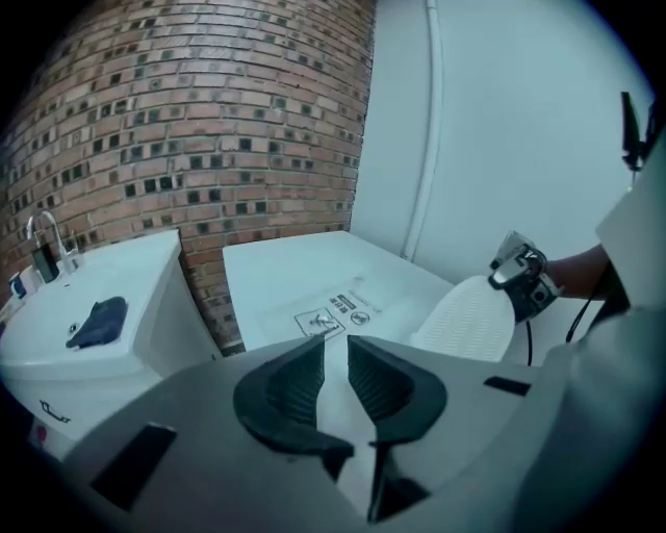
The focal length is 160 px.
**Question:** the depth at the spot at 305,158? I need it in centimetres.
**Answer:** 60.3

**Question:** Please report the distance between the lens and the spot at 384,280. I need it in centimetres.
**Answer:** 46.1

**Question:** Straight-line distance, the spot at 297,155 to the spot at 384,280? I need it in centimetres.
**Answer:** 59.8

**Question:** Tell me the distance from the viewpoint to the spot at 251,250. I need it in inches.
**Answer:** 20.6

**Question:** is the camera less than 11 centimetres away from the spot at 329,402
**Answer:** Nope

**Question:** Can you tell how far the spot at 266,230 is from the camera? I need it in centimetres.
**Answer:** 65.2

